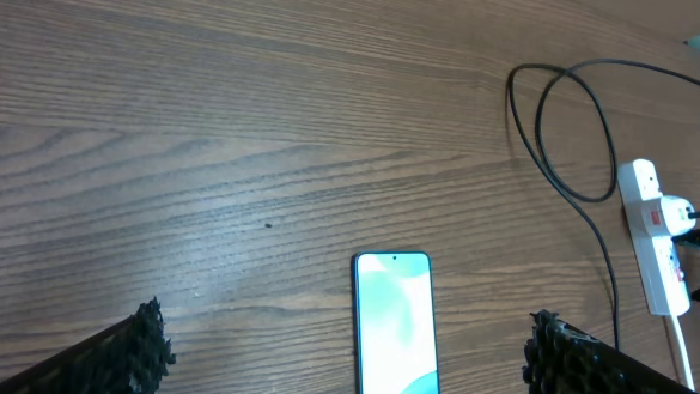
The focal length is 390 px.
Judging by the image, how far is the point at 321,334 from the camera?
29.5 centimetres

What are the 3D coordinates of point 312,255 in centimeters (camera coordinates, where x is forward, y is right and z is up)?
(30.5, -2.9, -4.6)

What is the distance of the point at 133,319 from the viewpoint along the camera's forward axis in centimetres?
8.6

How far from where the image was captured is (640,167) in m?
0.52

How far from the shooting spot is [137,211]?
0.837 ft

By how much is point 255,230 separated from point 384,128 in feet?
0.51

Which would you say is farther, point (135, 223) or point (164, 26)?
point (164, 26)

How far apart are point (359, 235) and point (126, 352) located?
253 millimetres

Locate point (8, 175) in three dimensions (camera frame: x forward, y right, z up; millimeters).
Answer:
(228, -201, 13)

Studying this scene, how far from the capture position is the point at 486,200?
0.41 m

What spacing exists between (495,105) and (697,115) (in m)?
0.53

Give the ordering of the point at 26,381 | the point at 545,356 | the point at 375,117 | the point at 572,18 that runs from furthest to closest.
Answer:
the point at 572,18, the point at 375,117, the point at 545,356, the point at 26,381

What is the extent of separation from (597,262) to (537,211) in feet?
0.38

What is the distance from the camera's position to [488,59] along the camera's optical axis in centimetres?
45.5

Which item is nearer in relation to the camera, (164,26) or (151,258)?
(151,258)

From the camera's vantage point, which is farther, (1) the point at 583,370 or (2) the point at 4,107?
(2) the point at 4,107

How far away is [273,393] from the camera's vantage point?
0.889ft

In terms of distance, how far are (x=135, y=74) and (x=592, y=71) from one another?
59.0 centimetres

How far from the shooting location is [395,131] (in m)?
0.37

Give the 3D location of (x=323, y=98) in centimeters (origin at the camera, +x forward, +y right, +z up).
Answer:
(33.9, -2.3, 8.5)

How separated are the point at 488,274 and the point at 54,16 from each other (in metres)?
0.41

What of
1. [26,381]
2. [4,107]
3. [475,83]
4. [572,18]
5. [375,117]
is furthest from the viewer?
[572,18]

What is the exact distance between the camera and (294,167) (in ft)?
1.03
